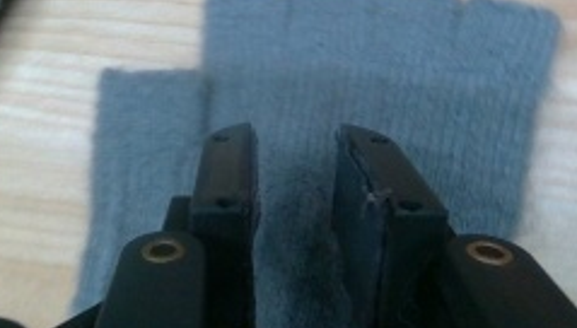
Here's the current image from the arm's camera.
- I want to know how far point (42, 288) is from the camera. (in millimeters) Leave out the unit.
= 130
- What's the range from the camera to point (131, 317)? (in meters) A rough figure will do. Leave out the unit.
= 0.06
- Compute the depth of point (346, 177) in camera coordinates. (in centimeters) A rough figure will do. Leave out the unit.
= 9
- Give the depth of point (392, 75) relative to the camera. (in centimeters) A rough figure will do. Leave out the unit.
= 13
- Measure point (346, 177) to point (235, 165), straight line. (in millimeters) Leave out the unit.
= 20
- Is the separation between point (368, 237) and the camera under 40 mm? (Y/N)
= N
